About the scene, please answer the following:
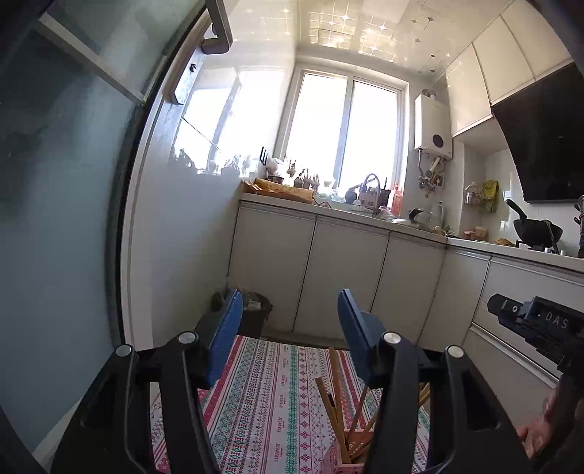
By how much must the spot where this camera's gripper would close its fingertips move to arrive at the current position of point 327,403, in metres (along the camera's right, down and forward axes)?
(0.044, 0.166, 0.090)

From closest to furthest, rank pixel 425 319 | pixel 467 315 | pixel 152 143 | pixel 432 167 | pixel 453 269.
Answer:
pixel 152 143, pixel 467 315, pixel 453 269, pixel 425 319, pixel 432 167

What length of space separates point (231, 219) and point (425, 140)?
5.133ft

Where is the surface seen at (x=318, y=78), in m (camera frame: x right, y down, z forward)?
(0.253, -1.525, 1.721)

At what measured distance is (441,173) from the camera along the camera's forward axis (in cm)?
153.4

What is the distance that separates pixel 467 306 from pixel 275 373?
3.148ft

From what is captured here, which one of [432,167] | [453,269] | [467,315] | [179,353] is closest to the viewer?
[179,353]

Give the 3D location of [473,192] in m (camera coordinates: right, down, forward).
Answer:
(1.307, -0.338, 1.200)

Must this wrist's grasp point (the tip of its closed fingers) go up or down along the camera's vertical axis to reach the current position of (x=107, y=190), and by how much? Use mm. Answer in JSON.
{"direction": "up", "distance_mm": 89}

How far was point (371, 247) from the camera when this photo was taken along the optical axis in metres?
1.126

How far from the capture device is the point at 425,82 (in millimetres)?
1486

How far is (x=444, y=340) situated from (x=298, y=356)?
0.897 metres

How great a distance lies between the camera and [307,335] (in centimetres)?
117.9

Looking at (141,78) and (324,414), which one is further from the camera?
(324,414)

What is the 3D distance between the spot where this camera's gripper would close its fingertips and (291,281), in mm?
1037

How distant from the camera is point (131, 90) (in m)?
0.164

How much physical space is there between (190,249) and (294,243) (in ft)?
1.869

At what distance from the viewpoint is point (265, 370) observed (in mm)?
490

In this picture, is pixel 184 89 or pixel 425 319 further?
pixel 425 319

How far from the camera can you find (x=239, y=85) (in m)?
0.717

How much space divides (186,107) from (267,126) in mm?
1013

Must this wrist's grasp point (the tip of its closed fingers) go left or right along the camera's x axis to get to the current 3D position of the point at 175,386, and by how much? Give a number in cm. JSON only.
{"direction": "left", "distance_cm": 3.5}

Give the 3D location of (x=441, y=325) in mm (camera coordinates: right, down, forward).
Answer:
(834, 480, 984)

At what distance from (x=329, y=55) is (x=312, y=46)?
0.181 meters

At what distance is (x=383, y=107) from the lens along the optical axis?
5.605ft

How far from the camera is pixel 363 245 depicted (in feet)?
3.696

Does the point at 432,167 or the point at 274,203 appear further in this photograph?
the point at 432,167
